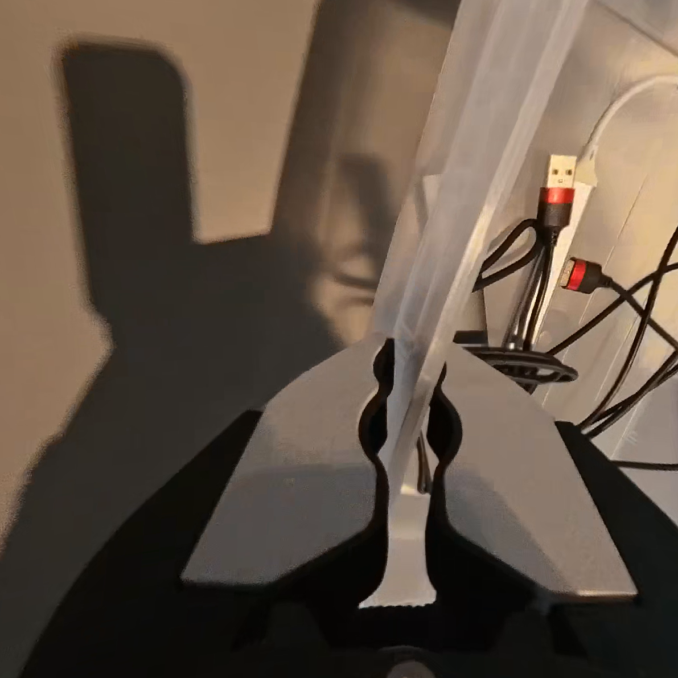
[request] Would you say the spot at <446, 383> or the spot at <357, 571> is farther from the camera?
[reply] the spot at <446, 383>
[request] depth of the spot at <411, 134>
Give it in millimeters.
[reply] 263 millimeters
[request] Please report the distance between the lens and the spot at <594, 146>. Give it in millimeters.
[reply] 242 millimeters
